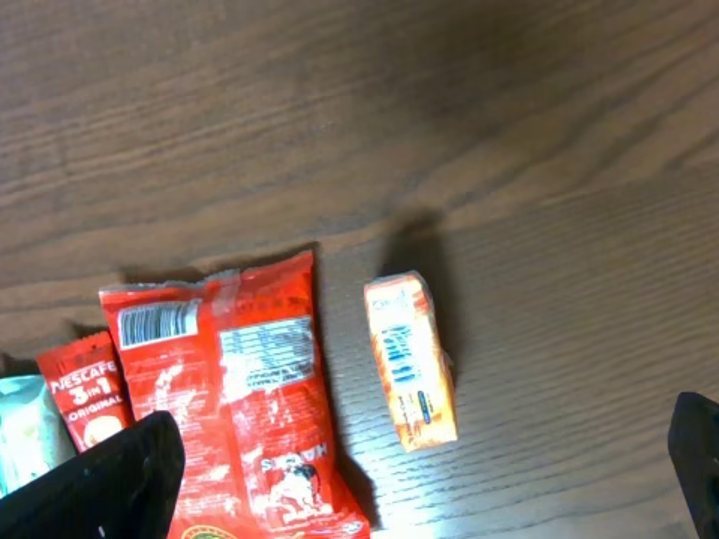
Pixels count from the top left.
distance left right from fingers to the barcode at column 156, row 322? Roughly is fine. Use a full sentence. To be in line with the barcode at column 156, row 322, the fingertips should slide 13 cm left.
what is distance of the barcode at column 156, row 322 to the camera
Roughly is fine. Use a full sentence. From the lens, the barcode at column 156, row 322 is about 24 cm away.
